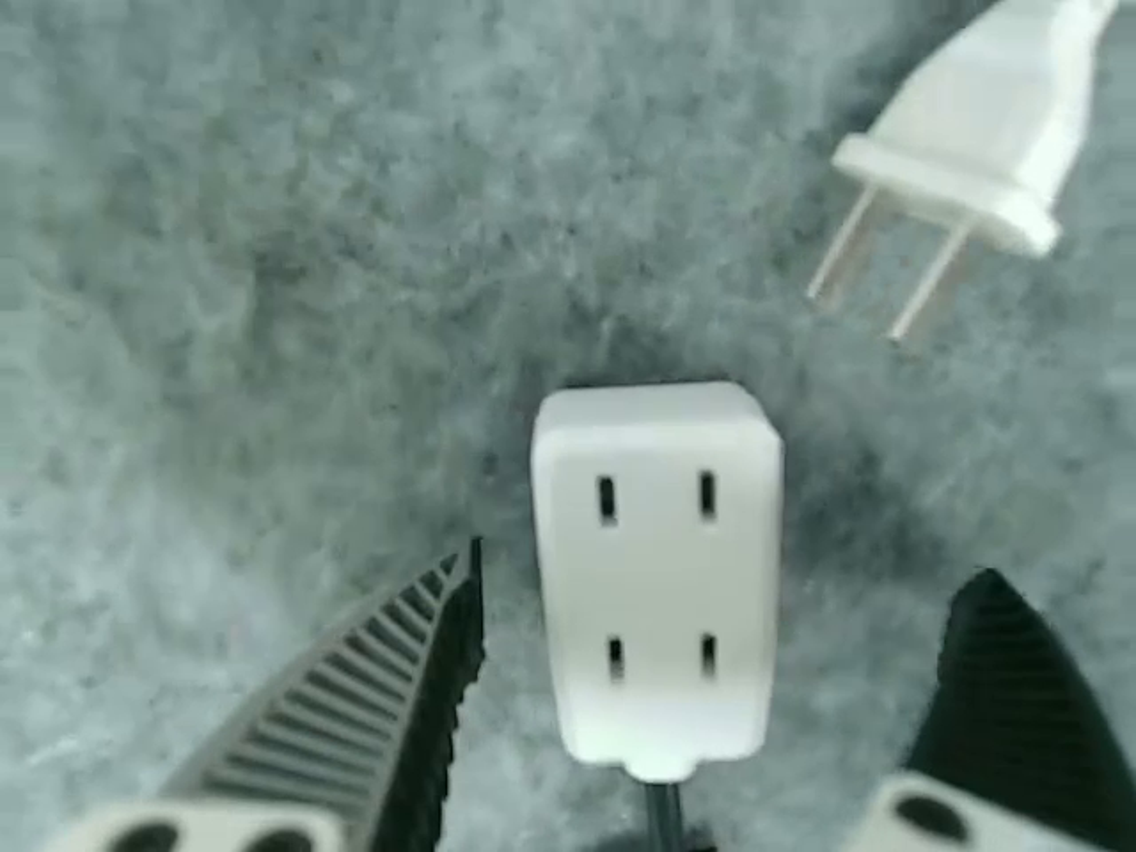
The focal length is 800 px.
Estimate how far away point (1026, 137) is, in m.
0.086
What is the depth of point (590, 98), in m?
0.107
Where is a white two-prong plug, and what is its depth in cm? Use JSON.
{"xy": [986, 144], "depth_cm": 8.8}
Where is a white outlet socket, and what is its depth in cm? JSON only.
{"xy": [657, 568], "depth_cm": 10.3}
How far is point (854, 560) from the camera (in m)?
0.125
